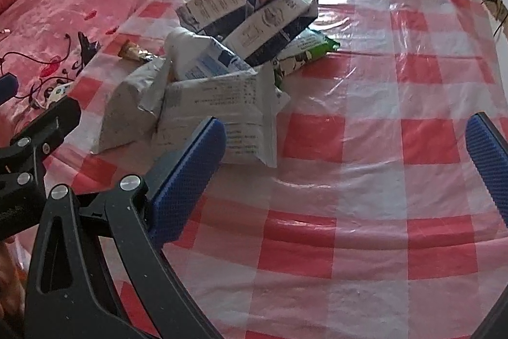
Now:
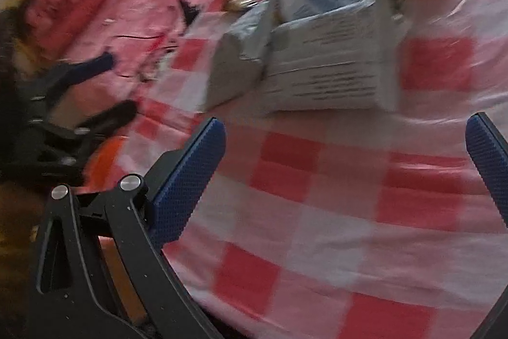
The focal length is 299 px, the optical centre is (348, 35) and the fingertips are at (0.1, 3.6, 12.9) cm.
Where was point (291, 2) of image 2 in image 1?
[184, 62]
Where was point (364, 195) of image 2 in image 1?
[246, 246]
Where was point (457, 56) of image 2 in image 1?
[329, 132]
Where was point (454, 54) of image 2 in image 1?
[326, 130]
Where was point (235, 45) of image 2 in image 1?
[132, 95]
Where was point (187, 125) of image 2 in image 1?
[79, 162]
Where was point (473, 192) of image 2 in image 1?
[345, 246]
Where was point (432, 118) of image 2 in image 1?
[304, 183]
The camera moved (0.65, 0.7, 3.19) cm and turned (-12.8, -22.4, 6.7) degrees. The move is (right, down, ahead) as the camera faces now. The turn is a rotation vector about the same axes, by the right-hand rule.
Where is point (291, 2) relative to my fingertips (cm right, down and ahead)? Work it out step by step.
In image 1: (184, 62)
Lens distortion: too large to triangulate
Estimated depth: about 30.5 cm
Right of the camera: about -6.0 cm
Down from the camera: about -3.4 cm
Offset = (right, down, depth) - fingertips = (-6.0, -3.4, 30.5) - (0.1, 3.6, 12.9) = (-6.1, -7.0, 17.6) cm
Would closing now pinch that exact spot? no
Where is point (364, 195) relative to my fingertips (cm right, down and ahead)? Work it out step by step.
In image 1: (246, 246)
Lens distortion: too large to triangulate
Estimated depth: about 18.1 cm
Right of the camera: about 1.1 cm
Down from the camera: about 10.8 cm
Offset = (right, down, depth) - fingertips = (1.1, 10.8, 18.1) - (0.1, 3.6, 12.9) = (1.0, 7.2, 5.2) cm
Would closing now pinch that exact spot? no
